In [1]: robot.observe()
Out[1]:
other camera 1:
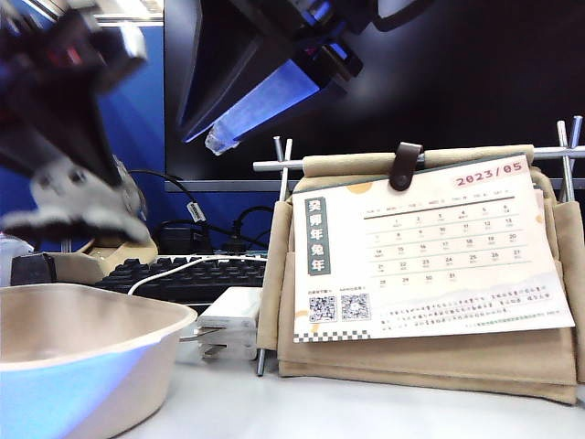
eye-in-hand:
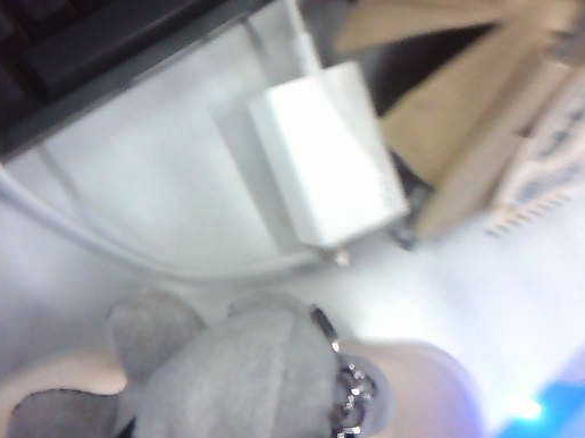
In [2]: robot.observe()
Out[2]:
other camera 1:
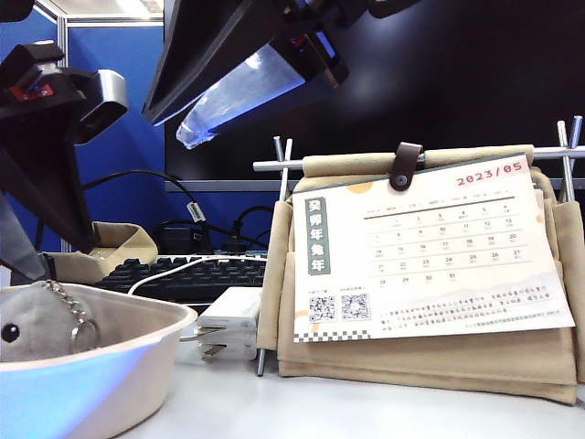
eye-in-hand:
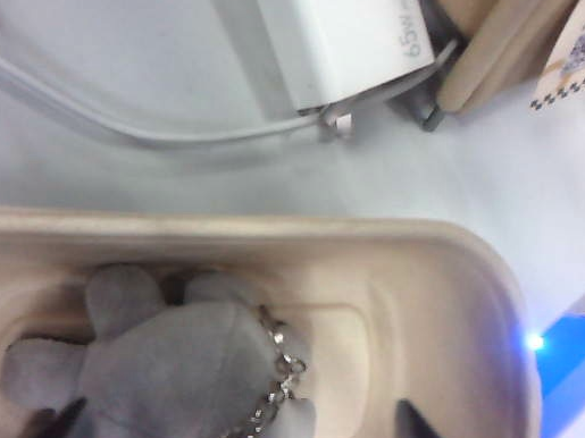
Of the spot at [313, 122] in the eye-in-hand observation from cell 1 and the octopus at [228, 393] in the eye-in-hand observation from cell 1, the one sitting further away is the spot at [313, 122] in the eye-in-hand observation from cell 1.
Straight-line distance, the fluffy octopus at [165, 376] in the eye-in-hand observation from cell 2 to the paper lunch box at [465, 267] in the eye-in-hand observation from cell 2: 9.2 cm.
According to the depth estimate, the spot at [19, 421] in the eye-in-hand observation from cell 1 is 11.2 cm from the camera.
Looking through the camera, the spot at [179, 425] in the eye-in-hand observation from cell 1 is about 8.2 cm away.
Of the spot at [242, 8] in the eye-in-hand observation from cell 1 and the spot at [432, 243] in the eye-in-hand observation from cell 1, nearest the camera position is the spot at [242, 8] in the eye-in-hand observation from cell 1.
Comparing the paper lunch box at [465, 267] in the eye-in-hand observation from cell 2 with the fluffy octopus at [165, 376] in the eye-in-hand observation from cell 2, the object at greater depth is the paper lunch box.
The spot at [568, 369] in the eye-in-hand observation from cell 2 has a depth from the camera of 25.6 cm.
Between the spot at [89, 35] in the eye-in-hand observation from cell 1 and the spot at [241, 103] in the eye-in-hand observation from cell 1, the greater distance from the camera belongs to the spot at [241, 103] in the eye-in-hand observation from cell 1.
